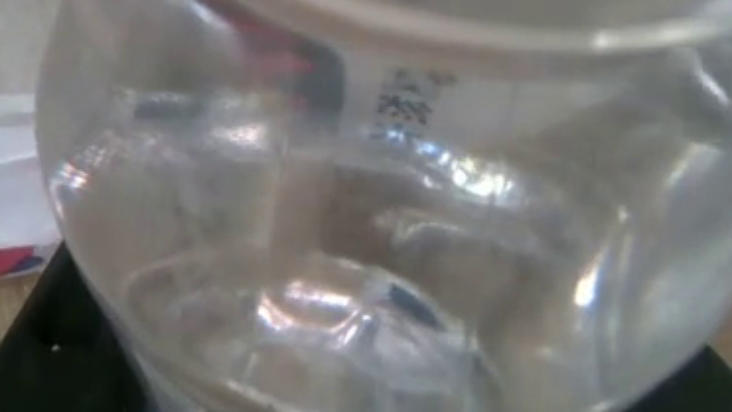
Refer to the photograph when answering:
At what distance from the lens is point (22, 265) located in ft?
0.688

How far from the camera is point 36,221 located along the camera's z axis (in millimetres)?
177

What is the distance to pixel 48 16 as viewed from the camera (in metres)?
0.278

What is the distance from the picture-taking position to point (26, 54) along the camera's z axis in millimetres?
264

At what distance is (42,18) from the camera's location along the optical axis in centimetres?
27.5
